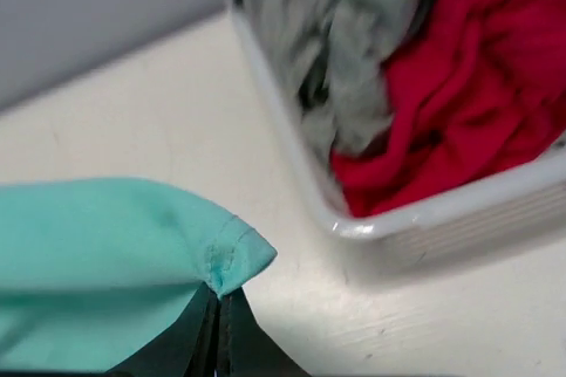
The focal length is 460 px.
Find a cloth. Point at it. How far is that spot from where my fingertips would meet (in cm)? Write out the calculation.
Where the fingertips would meet: pixel (222, 295), depth ≈ 14.9 cm
Cloth: pixel (513, 53), depth ≈ 31.7 cm
Forward = object depth - fingertip depth = 31.7 - 14.9 = 16.8 cm
Right of the fingertips ≈ 19.6 cm
Down from the fingertips ≈ -15.0 cm
Total distance = √(forward² + right² + down²) = √(16.8² + 19.6² + (-15.0)²) = 29.9 cm
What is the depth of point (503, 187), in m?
0.28
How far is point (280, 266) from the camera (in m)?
0.41
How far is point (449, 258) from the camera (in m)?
0.37
